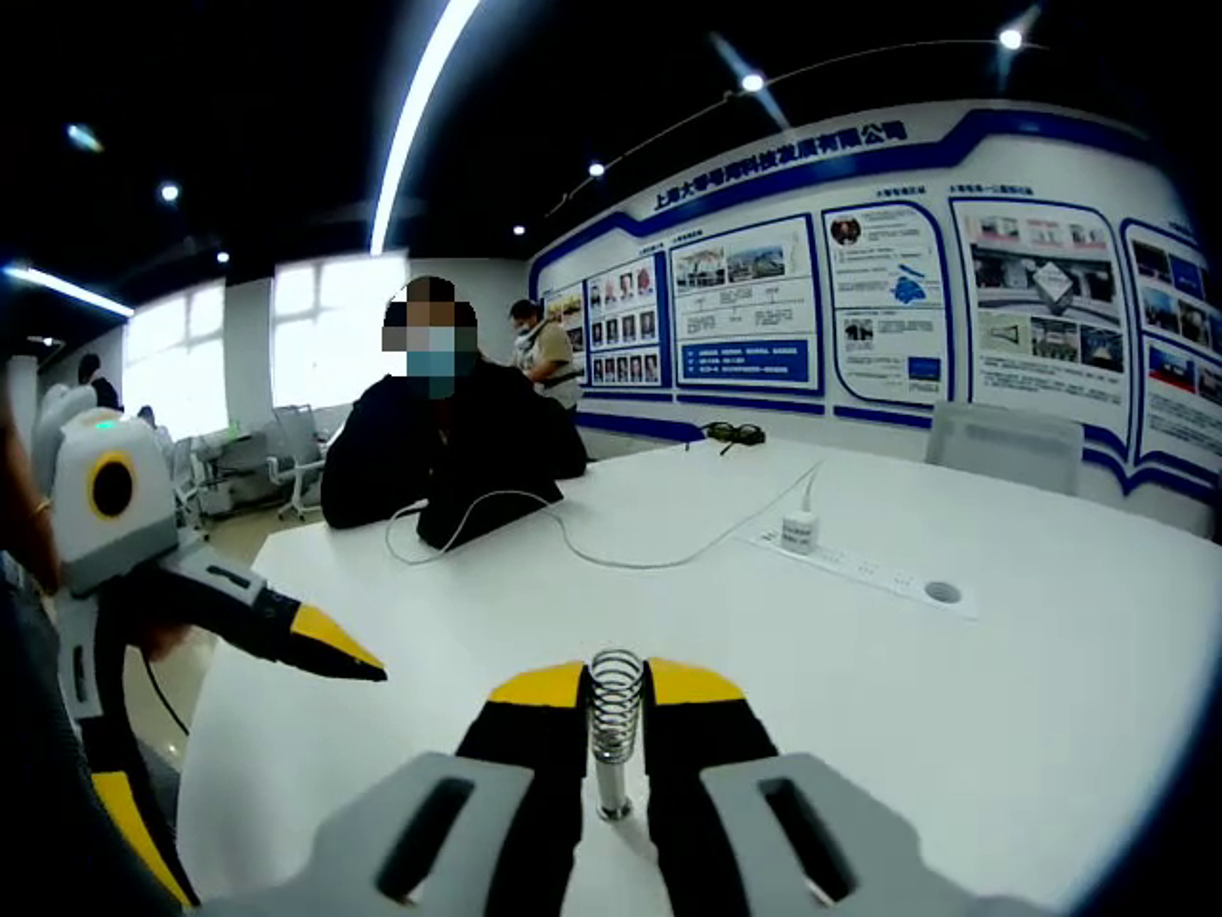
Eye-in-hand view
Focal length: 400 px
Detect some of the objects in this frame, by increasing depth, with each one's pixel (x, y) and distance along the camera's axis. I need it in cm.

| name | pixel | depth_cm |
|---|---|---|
| white power strip | [949, 597] | 26.4 |
| white charger | [799, 535] | 38.5 |
| black laptop | [466, 505] | 48.2 |
| black glasses | [749, 434] | 96.0 |
| gray mesh chair | [296, 425] | 181.7 |

